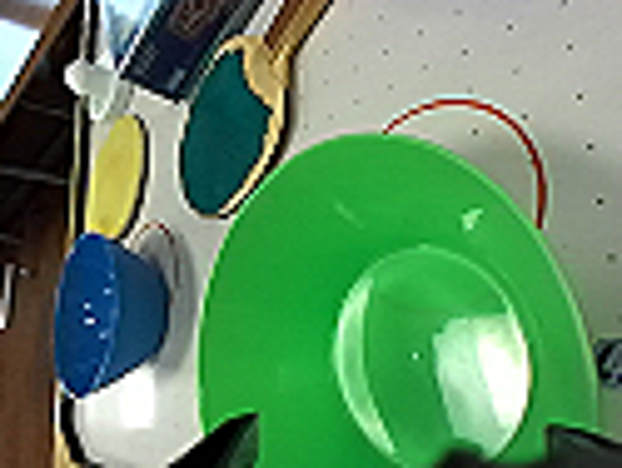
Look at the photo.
From the lens, the green bowl near (400, 311) is about 25.3 cm away.
Between the spot at (604, 370) and the spot at (485, 430), the object deeper in the scene is the spot at (485, 430).
The straight-line distance between the spot at (619, 216) and the green bowl near (400, 311) is 11.8 cm.
The range from the camera to the spot at (241, 266) is 27.4 cm.
